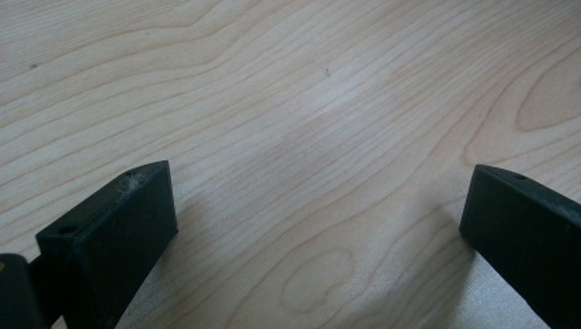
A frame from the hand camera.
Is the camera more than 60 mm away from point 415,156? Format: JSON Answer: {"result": true}
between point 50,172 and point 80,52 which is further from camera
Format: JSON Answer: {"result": "point 80,52"}
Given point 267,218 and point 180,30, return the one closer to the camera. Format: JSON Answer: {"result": "point 267,218"}
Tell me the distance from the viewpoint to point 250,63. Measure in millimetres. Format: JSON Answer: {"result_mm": 125}
